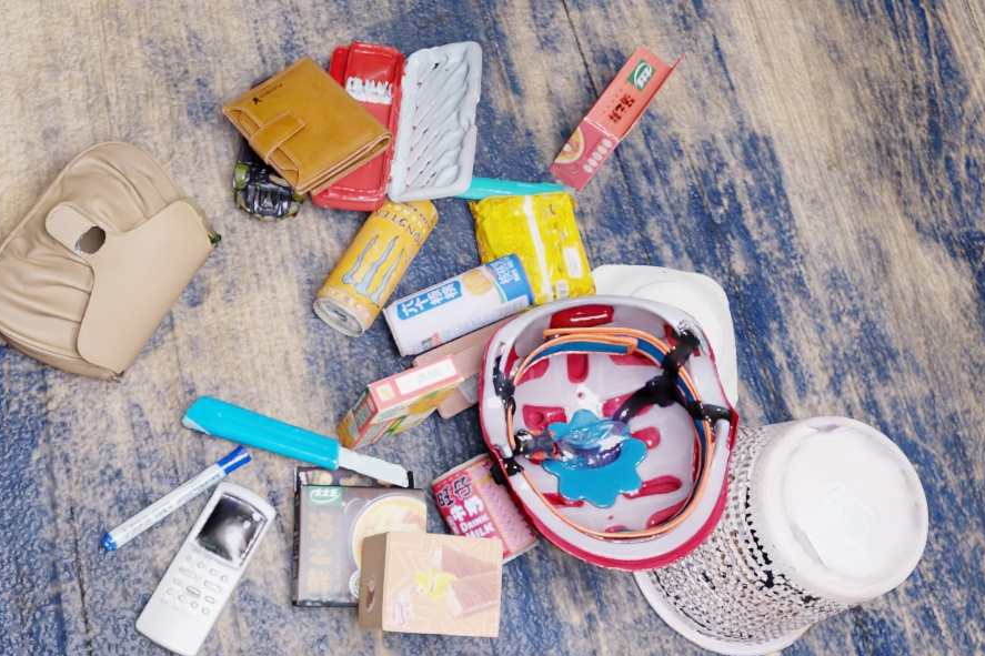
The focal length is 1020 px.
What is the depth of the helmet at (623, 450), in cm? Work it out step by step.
Edge pixels: (607, 295), (607, 567)
Physical size across the view ~ 23.7 cm
Apparent size = 567 - 295 = 272 px
Distance = focal length * physical size / apparent size = 1020 * 23.7 / 272 = 88.9 cm
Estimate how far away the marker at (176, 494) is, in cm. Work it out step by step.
Edge pixels: (103, 547), (247, 451)
Physical size across the view ~ 15.1 cm
Apparent size = sqrt((247 - 103)**2 + (547 - 451)**2) = 173 px
Distance = focal length * physical size / apparent size = 1020 * 15.1 / 173 = 89.0 cm
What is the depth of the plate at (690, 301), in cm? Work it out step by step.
Edge pixels: (592, 273), (738, 394)
Physical size across the view ~ 19.0 cm
Apparent size = sqrt((738 - 592)**2 + (394 - 273)**2) = 190 px
Distance = focal length * physical size / apparent size = 1020 * 19.0 / 190 = 102.0 cm
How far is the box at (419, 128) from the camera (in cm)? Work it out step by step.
Edge pixels: (366, 45), (366, 210)
Physical size across the view ~ 15.9 cm
Apparent size = 210 - 45 = 165 px
Distance = focal length * physical size / apparent size = 1020 * 15.9 / 165 = 98.3 cm
